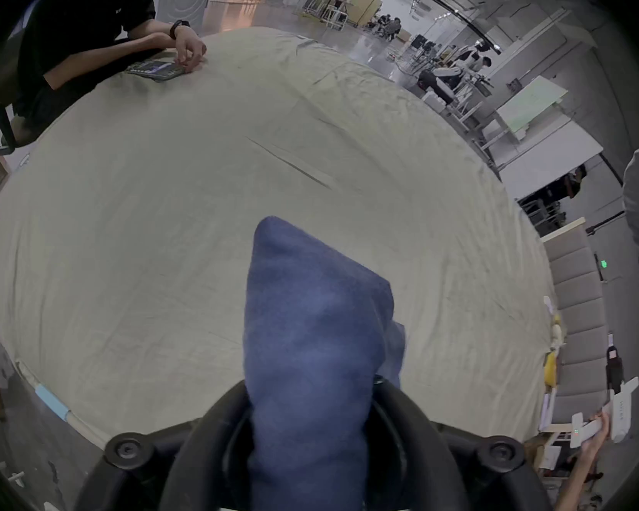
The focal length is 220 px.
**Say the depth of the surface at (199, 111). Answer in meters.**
About 0.265 meters.

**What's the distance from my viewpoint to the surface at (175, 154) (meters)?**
It's 0.226 meters away.

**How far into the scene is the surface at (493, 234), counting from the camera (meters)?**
Roughly 0.507 meters from the viewpoint.

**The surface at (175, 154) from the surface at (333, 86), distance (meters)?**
The distance is about 0.432 meters.

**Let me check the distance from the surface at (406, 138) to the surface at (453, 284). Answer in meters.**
Roughly 0.373 meters in a straight line.

